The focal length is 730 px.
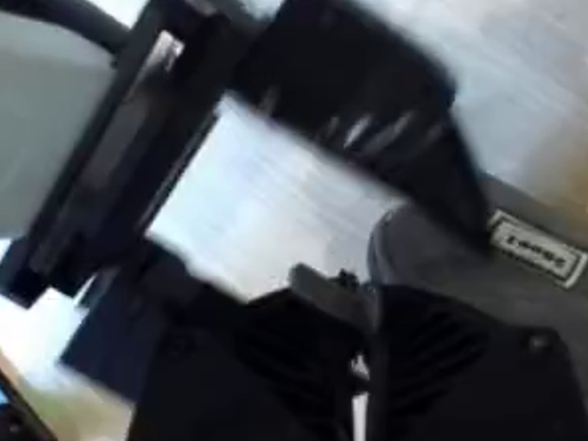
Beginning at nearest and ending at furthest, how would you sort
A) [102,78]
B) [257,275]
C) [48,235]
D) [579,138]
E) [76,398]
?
[102,78] < [48,235] < [579,138] < [257,275] < [76,398]

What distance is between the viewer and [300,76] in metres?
0.17

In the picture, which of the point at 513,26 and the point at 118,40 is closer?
the point at 118,40

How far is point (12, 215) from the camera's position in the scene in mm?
182

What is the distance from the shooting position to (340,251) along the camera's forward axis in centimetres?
36.7

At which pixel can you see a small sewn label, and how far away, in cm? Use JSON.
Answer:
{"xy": [539, 251], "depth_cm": 24.8}

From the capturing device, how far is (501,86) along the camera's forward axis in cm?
31.4

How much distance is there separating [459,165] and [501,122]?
0.417ft

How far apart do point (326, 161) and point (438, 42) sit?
81 mm

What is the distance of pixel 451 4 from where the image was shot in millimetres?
324

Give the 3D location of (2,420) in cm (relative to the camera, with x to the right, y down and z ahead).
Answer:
(-20.0, 13.9, 51.8)

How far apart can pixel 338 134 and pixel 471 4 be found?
0.17 metres

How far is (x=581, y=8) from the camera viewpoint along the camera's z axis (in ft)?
0.96

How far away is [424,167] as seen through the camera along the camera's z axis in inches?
7.65

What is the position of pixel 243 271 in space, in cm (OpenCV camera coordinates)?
(-2.7, 2.8, 40.5)

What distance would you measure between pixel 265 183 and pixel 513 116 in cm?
13.9

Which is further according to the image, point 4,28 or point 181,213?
point 181,213

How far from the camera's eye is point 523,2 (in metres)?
0.30
